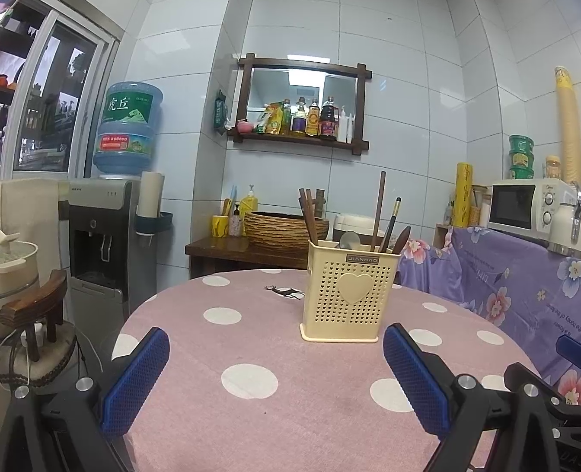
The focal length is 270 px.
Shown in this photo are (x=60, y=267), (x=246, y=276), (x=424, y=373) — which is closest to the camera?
(x=424, y=373)

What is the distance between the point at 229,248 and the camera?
106.4 cm

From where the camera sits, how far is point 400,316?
533 mm

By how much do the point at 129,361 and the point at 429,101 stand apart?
181.9cm

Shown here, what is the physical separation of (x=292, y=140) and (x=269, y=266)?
72.5 cm

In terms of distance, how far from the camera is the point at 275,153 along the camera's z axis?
1429 mm

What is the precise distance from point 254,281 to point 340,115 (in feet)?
3.495

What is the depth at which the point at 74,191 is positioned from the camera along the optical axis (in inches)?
30.52

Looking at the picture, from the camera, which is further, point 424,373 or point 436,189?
point 436,189

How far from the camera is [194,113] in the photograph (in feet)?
3.346

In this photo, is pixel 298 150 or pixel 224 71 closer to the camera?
pixel 224 71

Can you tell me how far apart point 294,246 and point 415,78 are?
133.3cm

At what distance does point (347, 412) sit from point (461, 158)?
5.552 feet

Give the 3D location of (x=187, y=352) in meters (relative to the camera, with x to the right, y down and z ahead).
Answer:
(-0.142, 0.160, 0.323)

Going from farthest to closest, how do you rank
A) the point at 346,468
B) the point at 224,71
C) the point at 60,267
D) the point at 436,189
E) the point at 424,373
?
1. the point at 436,189
2. the point at 224,71
3. the point at 60,267
4. the point at 346,468
5. the point at 424,373

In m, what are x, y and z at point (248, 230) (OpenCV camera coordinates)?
(-0.179, -0.025, 1.124)

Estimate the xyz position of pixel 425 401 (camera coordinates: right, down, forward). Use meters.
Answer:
(0.046, 0.054, 0.067)

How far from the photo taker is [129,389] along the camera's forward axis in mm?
65

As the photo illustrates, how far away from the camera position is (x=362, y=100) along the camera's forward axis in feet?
4.406

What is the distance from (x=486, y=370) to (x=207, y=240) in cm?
116.2

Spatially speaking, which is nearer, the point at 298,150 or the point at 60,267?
the point at 60,267

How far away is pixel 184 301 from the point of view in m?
0.491

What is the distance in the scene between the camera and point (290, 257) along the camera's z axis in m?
1.022
